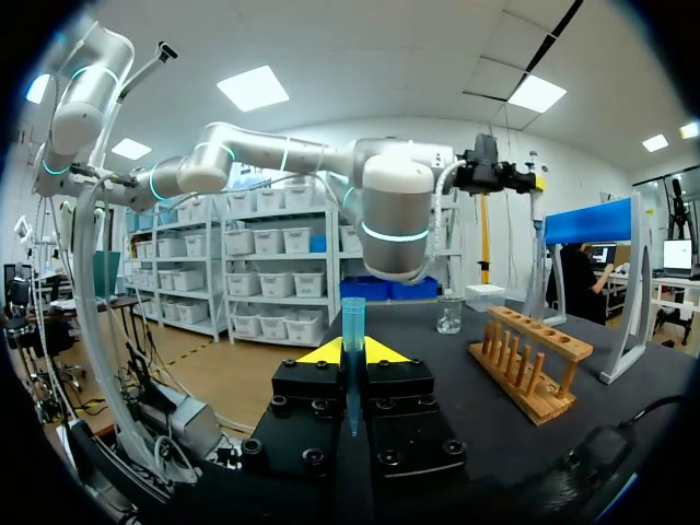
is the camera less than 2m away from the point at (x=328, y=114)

nope

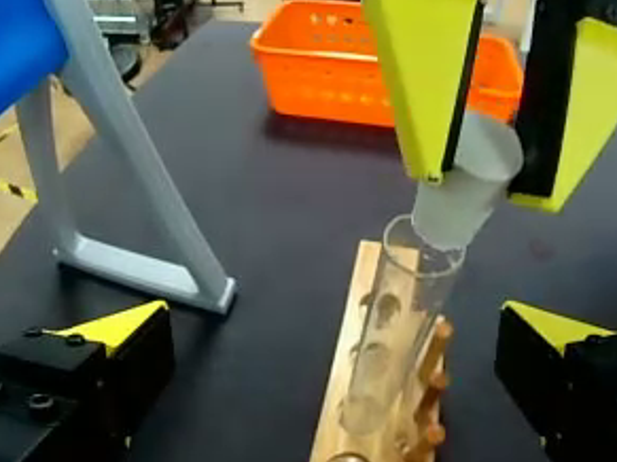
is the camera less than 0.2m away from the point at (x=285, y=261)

nope

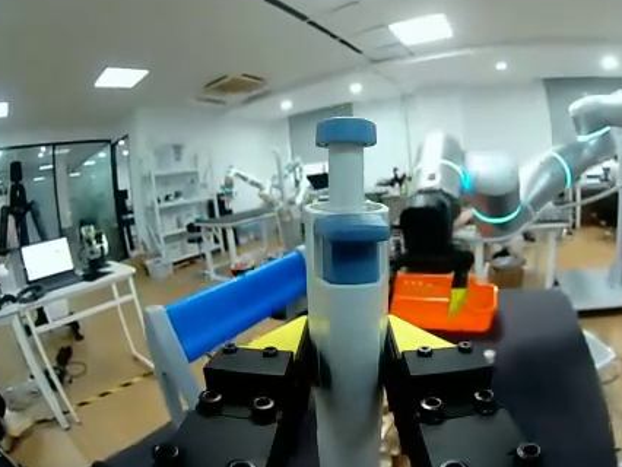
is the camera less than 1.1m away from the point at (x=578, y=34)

nope

